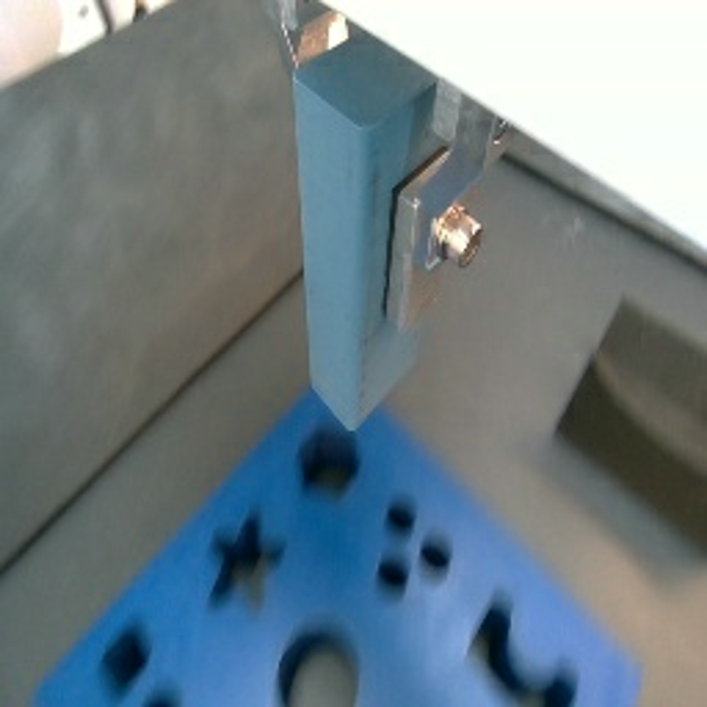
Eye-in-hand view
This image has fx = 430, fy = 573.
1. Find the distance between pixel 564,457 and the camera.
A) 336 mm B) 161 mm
A
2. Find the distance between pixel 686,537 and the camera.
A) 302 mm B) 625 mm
A
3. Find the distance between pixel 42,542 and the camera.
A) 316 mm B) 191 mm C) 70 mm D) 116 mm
A
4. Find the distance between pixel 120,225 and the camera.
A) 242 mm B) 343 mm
B
